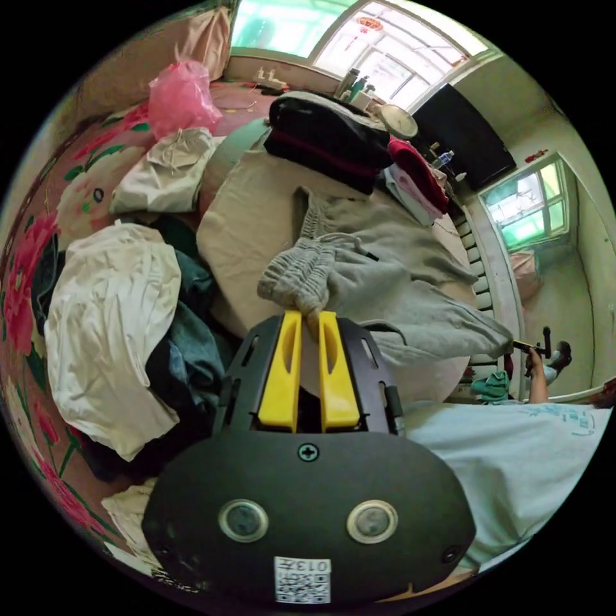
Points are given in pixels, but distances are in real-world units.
Based on this photo, what's the distance between the spot at [262, 181] and the spot at [253, 313]?
0.414 meters.

what depth is the spot at [262, 181] at
0.460 meters.

depth of the spot at [325, 192] relative to the spot at [255, 303], how much more
0.152 meters.

Report the depth value at the spot at [253, 313].
0.392 meters.

Is the spot at [192, 244] less than 0.7 meters out from the lens? Write 1 for yes and 0 for no.
1

